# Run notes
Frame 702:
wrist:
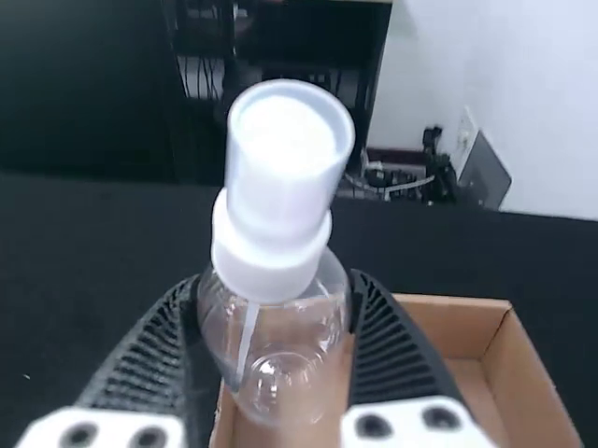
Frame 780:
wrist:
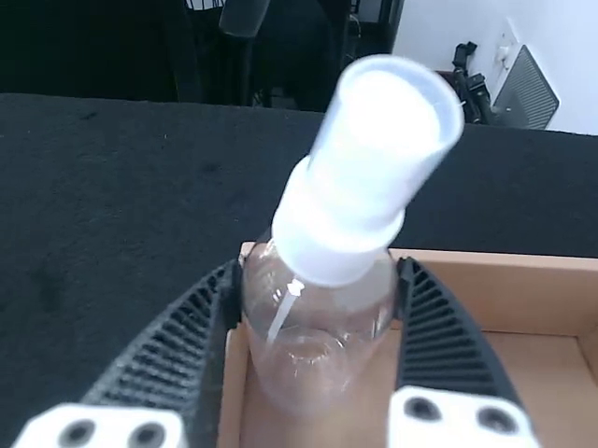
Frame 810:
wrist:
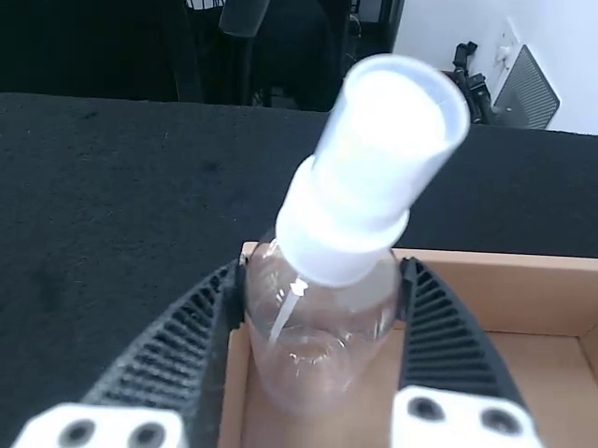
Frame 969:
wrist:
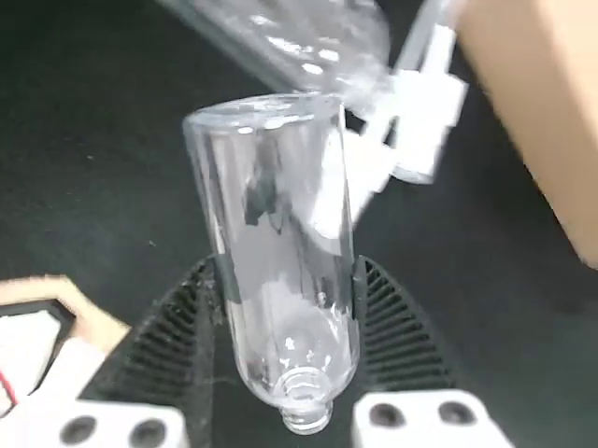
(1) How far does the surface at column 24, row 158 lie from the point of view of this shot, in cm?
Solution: ~16.5 centimeters.
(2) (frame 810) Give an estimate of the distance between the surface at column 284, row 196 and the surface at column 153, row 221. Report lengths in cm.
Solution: ~7.2 centimeters.
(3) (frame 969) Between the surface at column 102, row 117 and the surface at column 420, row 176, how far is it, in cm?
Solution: ~13.2 centimeters.
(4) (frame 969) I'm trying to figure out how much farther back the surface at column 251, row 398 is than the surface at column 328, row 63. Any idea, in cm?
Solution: ~5.5 centimeters.
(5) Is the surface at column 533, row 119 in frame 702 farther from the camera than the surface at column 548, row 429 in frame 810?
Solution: Yep.
